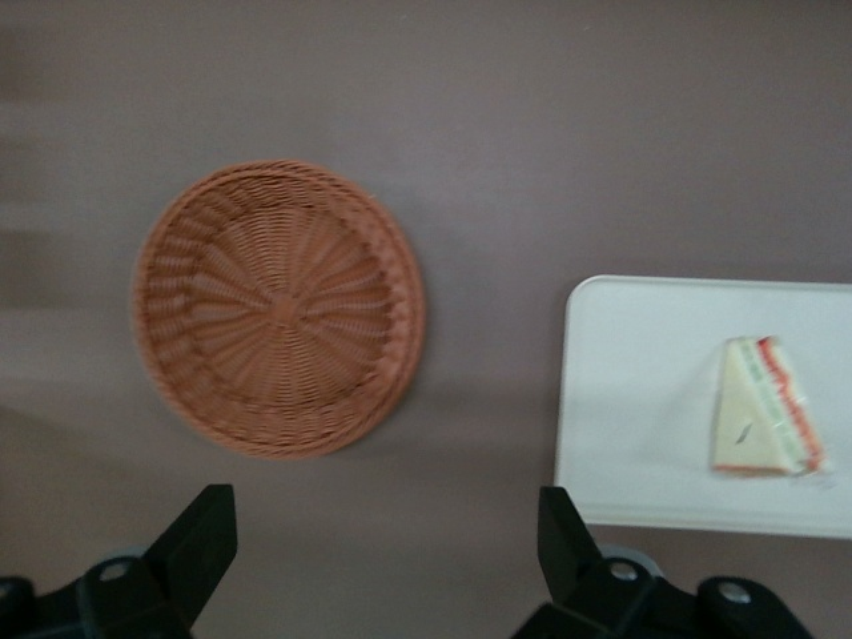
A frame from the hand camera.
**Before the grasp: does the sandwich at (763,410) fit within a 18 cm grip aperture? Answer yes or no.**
yes

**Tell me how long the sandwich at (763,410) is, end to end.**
about 14.7 cm

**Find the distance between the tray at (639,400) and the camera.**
about 54.4 cm

